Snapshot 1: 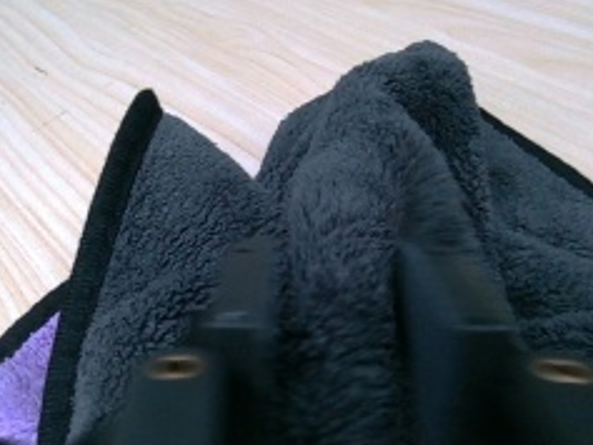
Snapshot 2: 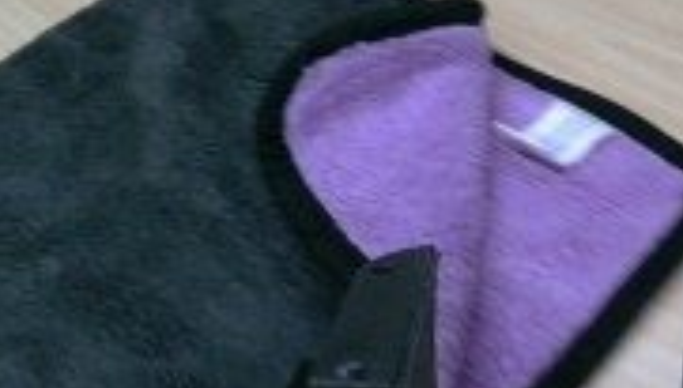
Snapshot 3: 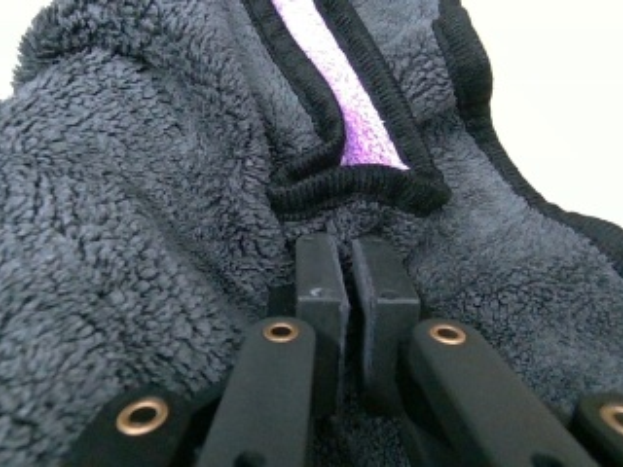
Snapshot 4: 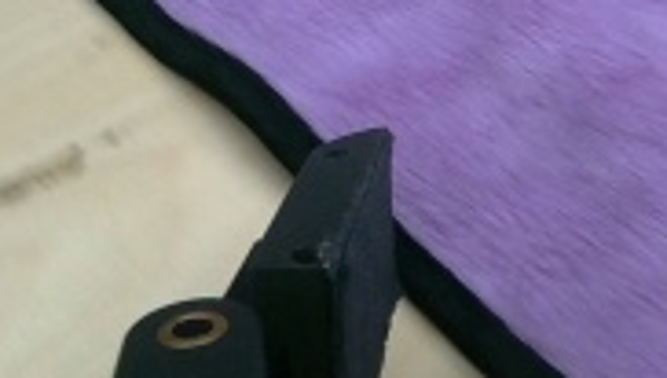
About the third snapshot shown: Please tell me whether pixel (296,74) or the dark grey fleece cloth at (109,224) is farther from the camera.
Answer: Pixel (296,74) sits farther back.
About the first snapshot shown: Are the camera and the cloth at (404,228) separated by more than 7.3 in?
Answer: no
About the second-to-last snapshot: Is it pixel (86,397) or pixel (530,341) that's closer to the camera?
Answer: pixel (86,397)
